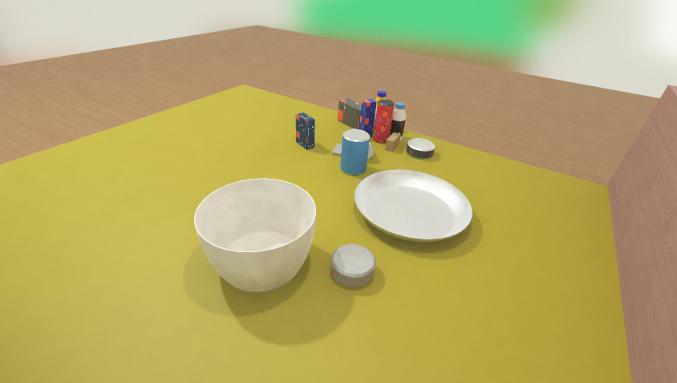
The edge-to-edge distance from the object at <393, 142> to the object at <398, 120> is 0.6 inches.
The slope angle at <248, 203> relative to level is 81°.
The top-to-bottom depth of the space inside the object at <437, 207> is 1.3 inches.
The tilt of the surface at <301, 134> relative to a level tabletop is 90°.
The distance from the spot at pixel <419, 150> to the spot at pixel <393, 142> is 3.3 inches.
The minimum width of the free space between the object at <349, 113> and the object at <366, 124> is 1.2 inches.
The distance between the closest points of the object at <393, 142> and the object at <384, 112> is 0.5 inches.
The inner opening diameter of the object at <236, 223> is 8.0 inches.
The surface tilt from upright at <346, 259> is 90°.
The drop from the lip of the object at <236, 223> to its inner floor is 4.7 inches.
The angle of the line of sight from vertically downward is 55°.
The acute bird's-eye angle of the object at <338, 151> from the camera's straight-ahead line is 10°.
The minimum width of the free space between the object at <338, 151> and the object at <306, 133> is 2.5 inches.
